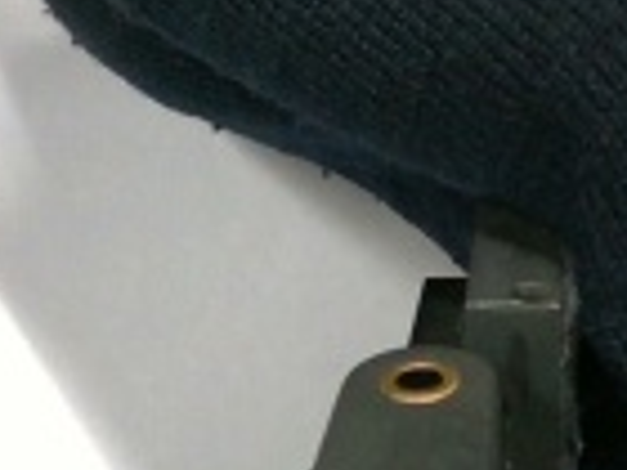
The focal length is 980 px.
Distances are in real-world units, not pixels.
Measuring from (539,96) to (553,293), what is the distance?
0.058ft

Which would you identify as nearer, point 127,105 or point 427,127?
point 427,127

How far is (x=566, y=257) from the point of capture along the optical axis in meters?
0.079

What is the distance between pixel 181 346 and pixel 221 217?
2.8cm

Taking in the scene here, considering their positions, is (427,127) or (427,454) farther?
(427,127)

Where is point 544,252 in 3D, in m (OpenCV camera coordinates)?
(0.019, 0.002, 0.080)

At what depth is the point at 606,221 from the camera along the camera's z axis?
3.03 inches

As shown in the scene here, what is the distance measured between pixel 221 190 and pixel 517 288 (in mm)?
132

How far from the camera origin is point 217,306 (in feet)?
0.613

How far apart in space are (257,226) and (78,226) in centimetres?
3.2

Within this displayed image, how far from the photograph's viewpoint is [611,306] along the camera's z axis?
0.076 metres

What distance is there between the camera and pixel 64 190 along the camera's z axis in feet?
0.668

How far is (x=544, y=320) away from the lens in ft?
0.240

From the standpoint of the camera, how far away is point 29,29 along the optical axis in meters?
0.229

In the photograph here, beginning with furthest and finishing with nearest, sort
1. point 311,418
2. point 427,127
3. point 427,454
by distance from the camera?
1. point 311,418
2. point 427,127
3. point 427,454

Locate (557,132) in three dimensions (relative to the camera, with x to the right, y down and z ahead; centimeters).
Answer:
(2.0, -0.9, 8.0)

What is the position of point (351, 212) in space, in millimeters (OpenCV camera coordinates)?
(8, -5, 198)

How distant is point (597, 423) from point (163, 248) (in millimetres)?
125

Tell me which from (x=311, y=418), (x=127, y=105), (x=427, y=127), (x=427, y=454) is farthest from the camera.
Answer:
(x=127, y=105)

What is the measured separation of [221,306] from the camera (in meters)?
0.187

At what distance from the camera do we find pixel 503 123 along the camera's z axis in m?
0.083

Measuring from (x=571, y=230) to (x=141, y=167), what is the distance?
0.450 feet
